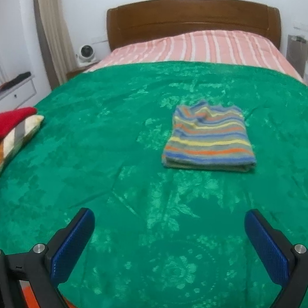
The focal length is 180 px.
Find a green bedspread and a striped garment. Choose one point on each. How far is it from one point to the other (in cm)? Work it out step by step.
Green bedspread: pixel (141, 155), depth ≈ 38.1 cm
Striped garment: pixel (209, 137), depth ≈ 38.4 cm
Gap in the image plane ≈ 15.3 cm
Depth gap = 38.4 − 38.1 = 0.3 cm
Distance = √(gap in the image plane² + depth gap²) = √(15.3² + 0.3²) = 15.3 cm
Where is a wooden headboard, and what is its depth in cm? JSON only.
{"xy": [193, 21], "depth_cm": 135.3}
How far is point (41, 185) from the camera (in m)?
0.328
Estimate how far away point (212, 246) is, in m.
0.227
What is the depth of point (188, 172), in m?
0.334
